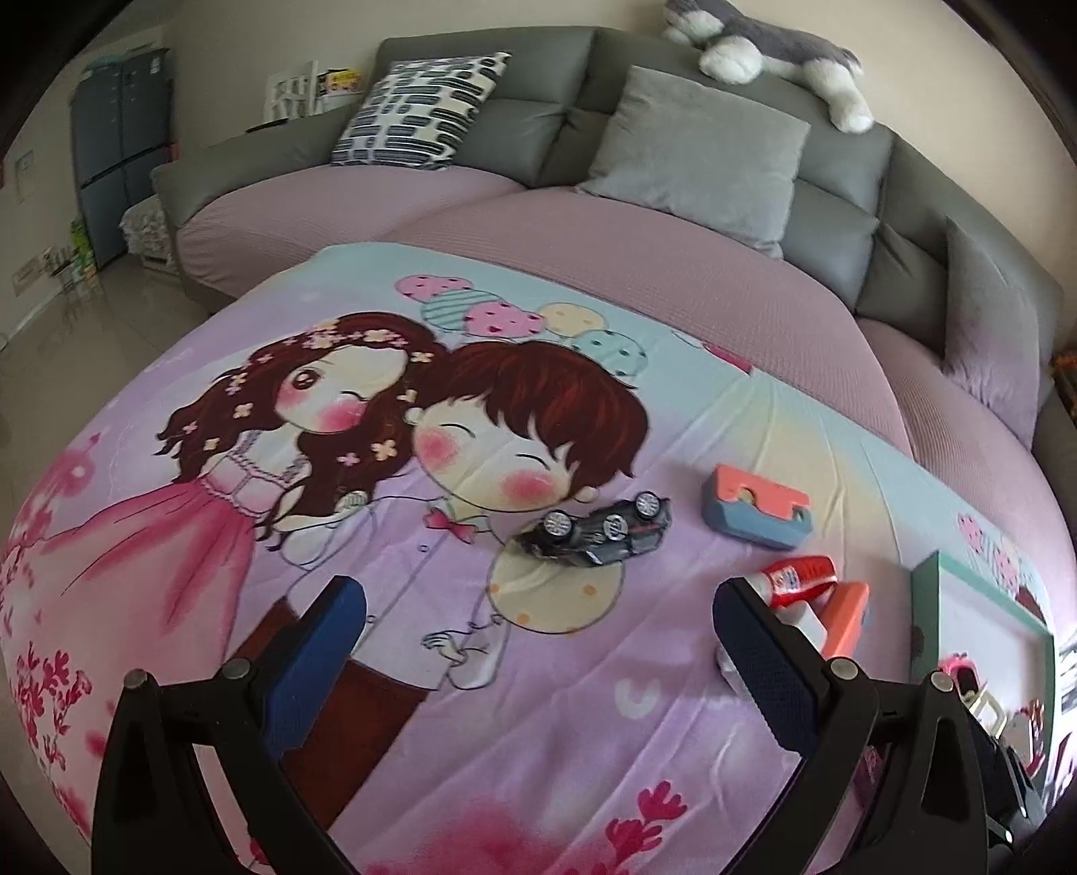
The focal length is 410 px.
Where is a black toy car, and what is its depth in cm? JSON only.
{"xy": [596, 531], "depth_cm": 17.6}
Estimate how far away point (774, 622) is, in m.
0.082
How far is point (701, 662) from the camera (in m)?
0.168
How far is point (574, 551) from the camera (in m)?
0.173
